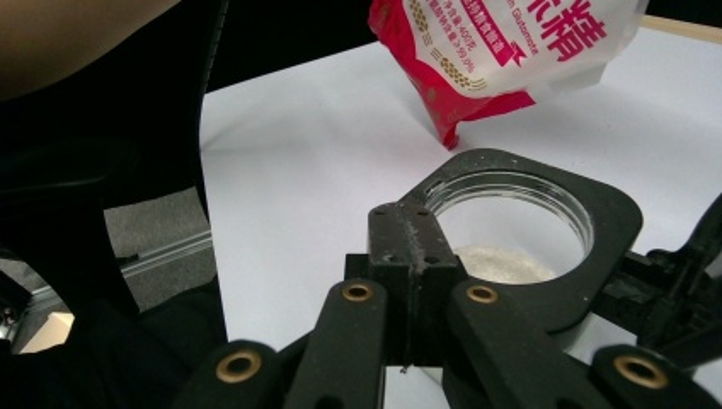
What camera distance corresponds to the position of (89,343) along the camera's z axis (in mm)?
318

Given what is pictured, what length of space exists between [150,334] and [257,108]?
0.870ft

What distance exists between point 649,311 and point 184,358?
1.085 ft

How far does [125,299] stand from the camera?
1.554 feet

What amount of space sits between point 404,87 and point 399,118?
0.07 m

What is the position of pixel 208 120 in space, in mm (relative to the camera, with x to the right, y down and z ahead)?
(-182, -101, 443)

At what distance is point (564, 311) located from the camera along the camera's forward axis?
0.331 feet

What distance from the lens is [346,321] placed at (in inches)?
2.50

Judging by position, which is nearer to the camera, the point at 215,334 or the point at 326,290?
the point at 326,290

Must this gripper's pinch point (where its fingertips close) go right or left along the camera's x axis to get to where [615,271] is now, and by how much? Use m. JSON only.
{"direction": "right", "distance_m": 0.067}

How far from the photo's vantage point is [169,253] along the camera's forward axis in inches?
51.30

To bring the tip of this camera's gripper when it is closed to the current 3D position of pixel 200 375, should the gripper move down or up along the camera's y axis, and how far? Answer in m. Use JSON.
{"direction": "down", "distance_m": 0.019}

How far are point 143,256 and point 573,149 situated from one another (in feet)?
4.62

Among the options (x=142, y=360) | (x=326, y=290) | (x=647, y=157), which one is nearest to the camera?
(x=326, y=290)

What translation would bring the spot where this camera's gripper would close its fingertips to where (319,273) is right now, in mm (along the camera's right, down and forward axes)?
(-35, 37, 121)

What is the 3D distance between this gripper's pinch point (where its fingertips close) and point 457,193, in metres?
0.06

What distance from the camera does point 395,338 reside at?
77mm

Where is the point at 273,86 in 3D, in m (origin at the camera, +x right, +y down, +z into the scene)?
(-0.114, -0.154, 0.483)

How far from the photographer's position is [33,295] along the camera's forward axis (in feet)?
3.95

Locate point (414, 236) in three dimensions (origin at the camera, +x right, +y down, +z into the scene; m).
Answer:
(0.013, 0.008, 0.089)

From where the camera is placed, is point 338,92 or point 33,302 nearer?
point 338,92

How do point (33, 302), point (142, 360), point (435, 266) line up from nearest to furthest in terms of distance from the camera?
point (435, 266) → point (142, 360) → point (33, 302)

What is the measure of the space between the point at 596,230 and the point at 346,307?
9.5cm

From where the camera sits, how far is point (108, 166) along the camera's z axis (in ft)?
1.14

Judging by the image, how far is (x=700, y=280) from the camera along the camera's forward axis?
0.307 ft

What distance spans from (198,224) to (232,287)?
4.170 feet

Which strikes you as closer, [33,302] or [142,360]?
[142,360]
